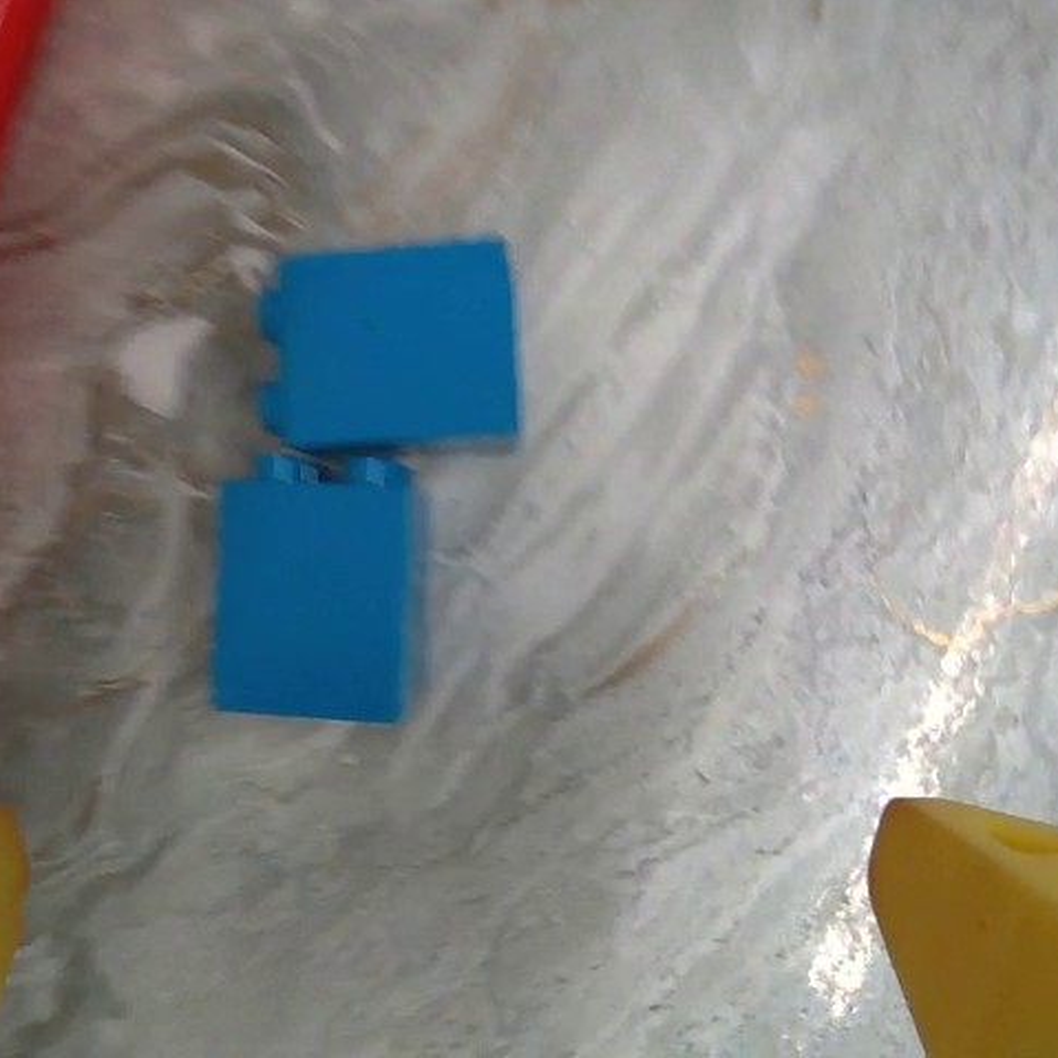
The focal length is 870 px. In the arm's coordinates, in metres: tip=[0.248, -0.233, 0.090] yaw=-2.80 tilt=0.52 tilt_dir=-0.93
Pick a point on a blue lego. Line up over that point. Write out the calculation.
Blue lego: pixel (398, 339)
Going straight down, the gripper lands at: (505, 728)
Gap right in the image ≈ -0.014 m
Gap up in the image ≈ 0.068 m
Image right, in the arm's axes = (cos(yaw), sin(yaw)) = (cos(-2.80), sin(-2.80)) = (-0.942, -0.335)
Image up, in the arm's axes = (-sin(yaw), cos(yaw)) = (0.335, -0.942)
Move = gap right × image right + gap up × image up = -0.014 × (-0.942, -0.335) + 0.068 × (0.335, -0.942) = (0.036, -0.059) m
Goal = tip + move = (0.248, -0.233) + (0.036, -0.059) = (0.284, -0.292) m
Length of the move = √(0.036² + (-0.059)²) = 0.069 m
Lined up already (within 0.02 m)? 0.069 ≥ 0.02, so no
